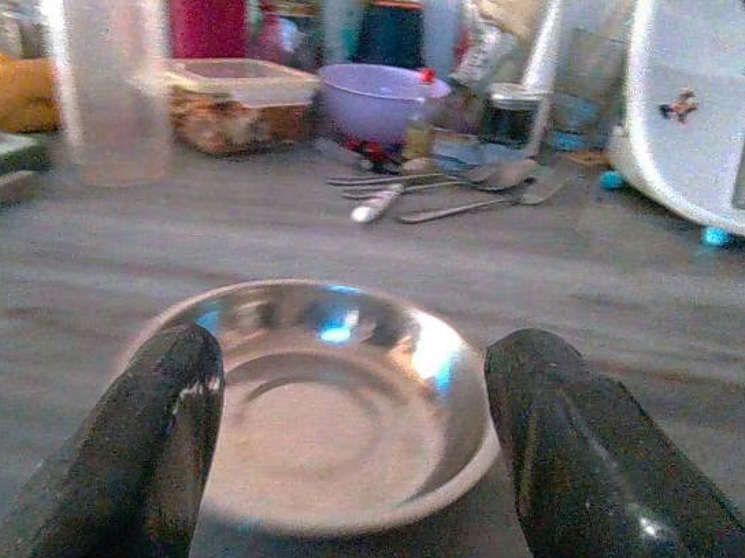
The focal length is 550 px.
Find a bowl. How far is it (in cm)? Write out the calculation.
Pixel: (364, 103)
Opposite edges: (323, 104), (419, 104)
Apparent size = 419 − 323 = 96 px
Physical size ≈ 9.4 cm
Depth = focal length × physical size ÷ apparent size = 550 × 9.4 ÷ 96 = 53.9 cm
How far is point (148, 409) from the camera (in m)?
0.070
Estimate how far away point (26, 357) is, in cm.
23.4
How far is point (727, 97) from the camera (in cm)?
39.3
